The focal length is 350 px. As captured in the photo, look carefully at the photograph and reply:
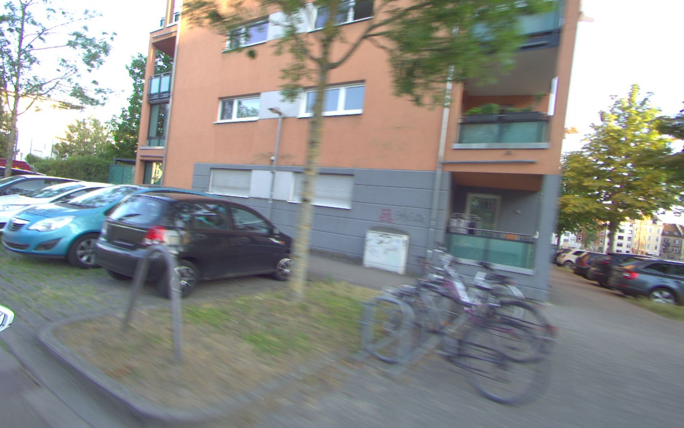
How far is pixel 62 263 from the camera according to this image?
649 cm

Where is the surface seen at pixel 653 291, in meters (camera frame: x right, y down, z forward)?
(9.43, 1.98, 10.68)

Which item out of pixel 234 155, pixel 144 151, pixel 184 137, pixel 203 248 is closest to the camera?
pixel 203 248

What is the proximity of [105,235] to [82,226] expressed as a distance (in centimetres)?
112

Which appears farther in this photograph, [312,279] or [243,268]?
[312,279]

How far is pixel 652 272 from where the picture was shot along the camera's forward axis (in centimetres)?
1077

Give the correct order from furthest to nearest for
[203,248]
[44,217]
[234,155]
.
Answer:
[234,155], [44,217], [203,248]

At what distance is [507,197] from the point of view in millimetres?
11088

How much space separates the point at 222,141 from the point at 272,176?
3205 mm

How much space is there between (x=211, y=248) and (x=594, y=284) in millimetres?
15942

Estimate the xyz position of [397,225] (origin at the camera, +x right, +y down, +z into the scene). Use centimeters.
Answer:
(151, 6, 985)

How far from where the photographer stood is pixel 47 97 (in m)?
10.8

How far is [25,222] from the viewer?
588 centimetres

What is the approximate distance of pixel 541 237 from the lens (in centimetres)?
795

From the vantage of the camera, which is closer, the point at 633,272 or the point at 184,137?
the point at 633,272

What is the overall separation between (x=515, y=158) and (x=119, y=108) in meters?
25.4

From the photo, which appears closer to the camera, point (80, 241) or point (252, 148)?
point (80, 241)

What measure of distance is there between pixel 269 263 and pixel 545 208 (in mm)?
6183

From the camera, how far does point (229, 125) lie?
14.0m

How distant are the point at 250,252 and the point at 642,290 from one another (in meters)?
11.8

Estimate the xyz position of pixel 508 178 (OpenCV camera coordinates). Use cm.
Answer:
(422, -112, 901)

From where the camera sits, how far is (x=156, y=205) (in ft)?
16.6

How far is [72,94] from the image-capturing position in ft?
38.3
